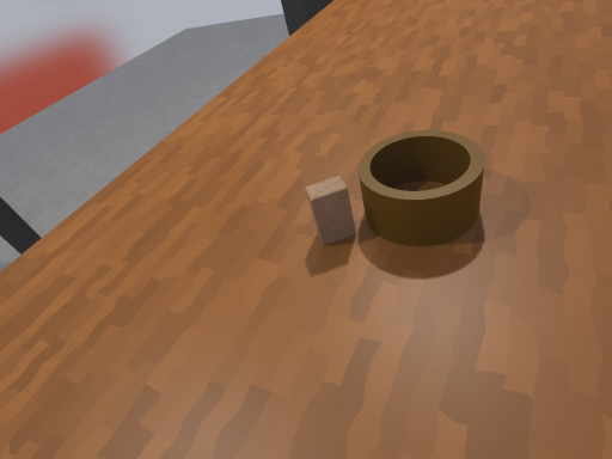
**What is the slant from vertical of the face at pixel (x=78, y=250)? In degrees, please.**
about 90°

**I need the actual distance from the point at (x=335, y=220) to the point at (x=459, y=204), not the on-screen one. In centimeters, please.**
about 9.4 cm

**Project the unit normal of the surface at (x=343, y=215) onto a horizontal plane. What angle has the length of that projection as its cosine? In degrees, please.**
about 0°

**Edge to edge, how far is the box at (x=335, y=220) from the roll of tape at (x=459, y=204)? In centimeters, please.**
about 1.4 cm

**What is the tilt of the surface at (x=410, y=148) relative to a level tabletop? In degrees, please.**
about 90°

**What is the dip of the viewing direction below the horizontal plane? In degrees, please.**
about 41°

